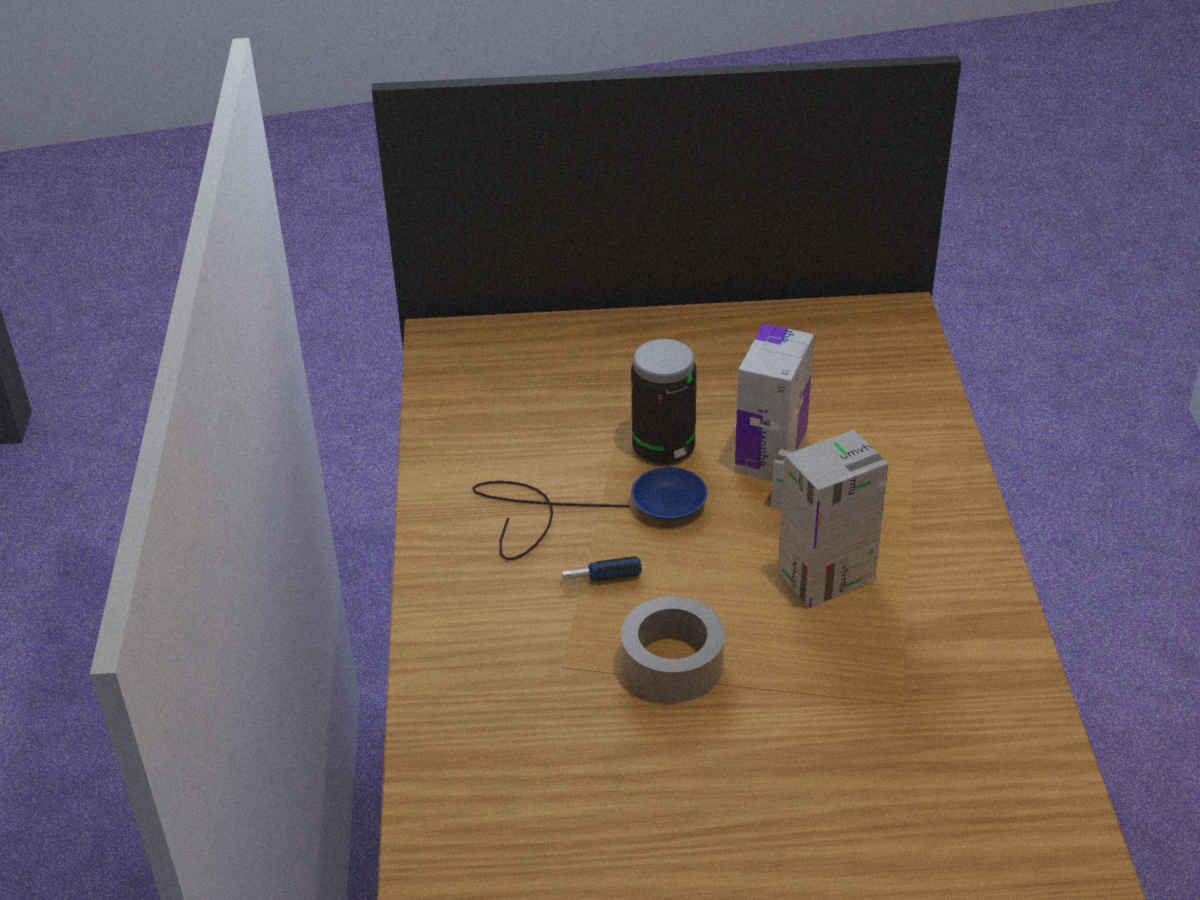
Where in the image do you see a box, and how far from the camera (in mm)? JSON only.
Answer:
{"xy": [772, 399], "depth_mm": 2058}

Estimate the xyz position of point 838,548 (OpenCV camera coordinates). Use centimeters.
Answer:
(26.8, 11.1, 193.1)

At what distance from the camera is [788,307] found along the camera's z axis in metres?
2.42

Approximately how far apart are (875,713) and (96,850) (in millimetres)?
1426

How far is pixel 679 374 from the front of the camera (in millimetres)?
2080

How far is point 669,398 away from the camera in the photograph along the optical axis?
209.4 cm

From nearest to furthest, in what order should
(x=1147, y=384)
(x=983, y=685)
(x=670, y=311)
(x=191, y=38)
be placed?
1. (x=983, y=685)
2. (x=670, y=311)
3. (x=1147, y=384)
4. (x=191, y=38)

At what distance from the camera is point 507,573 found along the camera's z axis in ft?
6.65

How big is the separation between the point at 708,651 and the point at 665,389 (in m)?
0.37

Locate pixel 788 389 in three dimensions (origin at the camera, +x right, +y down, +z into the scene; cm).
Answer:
(22.3, -7.2, 203.9)

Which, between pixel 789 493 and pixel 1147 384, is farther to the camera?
pixel 1147 384

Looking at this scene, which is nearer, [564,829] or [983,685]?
[564,829]

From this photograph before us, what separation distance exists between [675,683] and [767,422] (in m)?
0.39

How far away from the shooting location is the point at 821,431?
2213mm

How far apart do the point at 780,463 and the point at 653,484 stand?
169 millimetres

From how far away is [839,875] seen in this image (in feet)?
5.55

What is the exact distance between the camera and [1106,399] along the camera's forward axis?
3506 millimetres

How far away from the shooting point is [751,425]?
2096 mm
